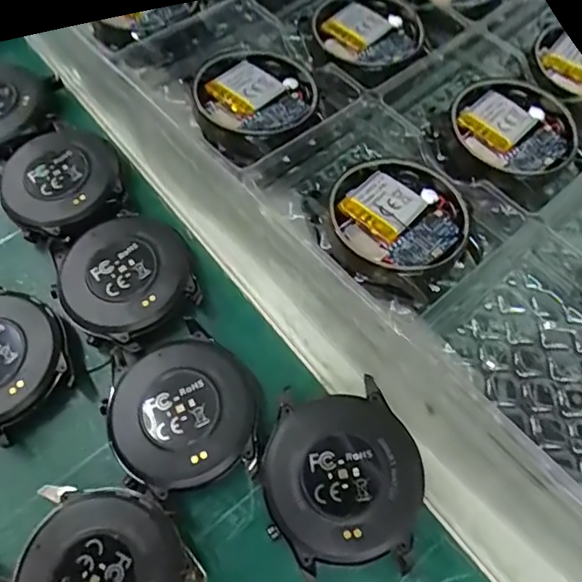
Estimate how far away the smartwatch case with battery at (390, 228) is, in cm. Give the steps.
Edges: (330, 221), (469, 221)
Real size ~ 4.5 cm
Apparent size = 469 - 330 = 139 px
Focal length ~ 530 px
Distance from the camera = focal length * real size / apparent size = 530 * 4.5 / 139 = 17.2 cm
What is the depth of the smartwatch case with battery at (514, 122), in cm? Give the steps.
Edges: (452, 127), (576, 127)
Real size ~ 4.5 cm
Apparent size = 576 - 452 = 124 px
Distance from the camera = focal length * real size / apparent size = 530 * 4.5 / 124 = 19.2 cm
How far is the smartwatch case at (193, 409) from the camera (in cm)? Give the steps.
Edges: (185, 339), (185, 489)
Real size ~ 4.6 cm
Apparent size = 489 - 339 = 150 px
Distance from the camera = focal length * real size / apparent size = 530 * 4.6 / 150 = 16.3 cm
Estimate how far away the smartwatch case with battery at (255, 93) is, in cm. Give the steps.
Edges: (192, 93), (317, 93)
Real size ~ 4.6 cm
Apparent size = 317 - 192 = 125 px
Distance from the camera = focal length * real size / apparent size = 530 * 4.6 / 125 = 19.5 cm
